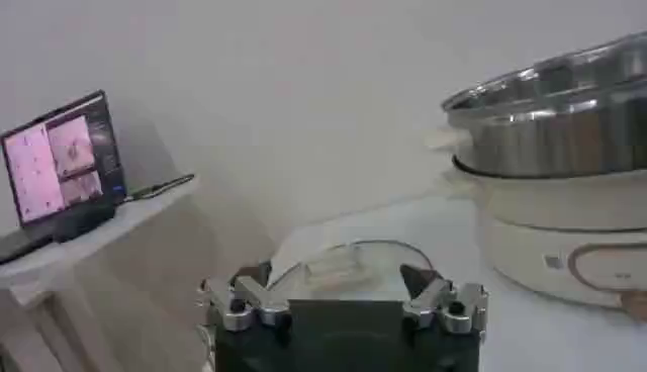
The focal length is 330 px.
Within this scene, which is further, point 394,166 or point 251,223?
point 251,223

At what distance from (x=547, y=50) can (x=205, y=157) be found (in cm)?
77.6

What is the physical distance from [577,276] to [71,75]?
1123mm

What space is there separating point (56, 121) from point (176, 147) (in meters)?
0.27

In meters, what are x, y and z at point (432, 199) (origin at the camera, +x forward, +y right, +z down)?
(0.717, 0.239, 0.028)

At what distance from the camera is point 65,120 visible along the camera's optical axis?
78.3 centimetres

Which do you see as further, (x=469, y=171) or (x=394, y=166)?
(x=394, y=166)

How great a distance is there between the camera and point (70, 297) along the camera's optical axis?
1.15 m

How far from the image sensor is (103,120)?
748 mm

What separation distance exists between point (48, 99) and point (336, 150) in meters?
0.81

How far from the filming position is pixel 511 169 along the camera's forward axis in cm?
32.3

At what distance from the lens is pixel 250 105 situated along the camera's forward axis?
30.99 inches

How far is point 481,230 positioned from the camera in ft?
1.41

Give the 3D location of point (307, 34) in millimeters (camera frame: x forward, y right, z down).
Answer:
(709, -29, -323)

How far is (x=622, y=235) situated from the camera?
28.8 cm

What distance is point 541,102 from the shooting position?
0.906 feet

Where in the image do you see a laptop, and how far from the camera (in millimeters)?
[67, 162], 785 millimeters

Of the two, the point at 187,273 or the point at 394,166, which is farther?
the point at 187,273
